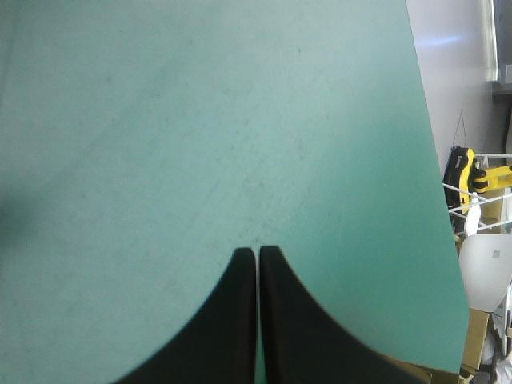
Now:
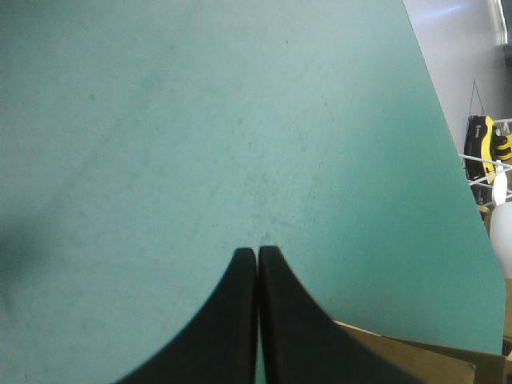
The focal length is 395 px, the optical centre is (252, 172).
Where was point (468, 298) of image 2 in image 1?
[433, 322]
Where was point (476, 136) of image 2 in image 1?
[456, 166]
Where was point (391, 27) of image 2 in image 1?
[397, 50]
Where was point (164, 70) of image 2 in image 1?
[181, 62]
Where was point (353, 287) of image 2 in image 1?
[329, 300]
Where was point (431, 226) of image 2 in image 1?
[408, 249]
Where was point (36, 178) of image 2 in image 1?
[43, 154]
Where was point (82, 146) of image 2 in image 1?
[93, 128]
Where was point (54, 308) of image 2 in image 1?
[44, 287]
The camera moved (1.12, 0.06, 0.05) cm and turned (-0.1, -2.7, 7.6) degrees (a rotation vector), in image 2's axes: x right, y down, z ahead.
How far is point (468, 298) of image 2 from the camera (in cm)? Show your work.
Same point in image 1: (433, 322)
Lens distortion: small
Corrected for the turn = (433, 322) rotated by (0.1, 2.7, -7.6) degrees = (475, 298)
Disparity in x = 475 - 468 = 7 px, too small to triangulate
Depth ≈ 69.1 cm
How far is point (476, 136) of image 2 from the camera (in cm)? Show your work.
Same point in image 1: (456, 166)
Lens distortion: small
Corrected for the turn = (456, 166) rotated by (0.1, 2.7, -7.6) degrees = (477, 136)
Disparity in x = 477 - 476 = 1 px, too small to triangulate
Depth ≈ 290.5 cm
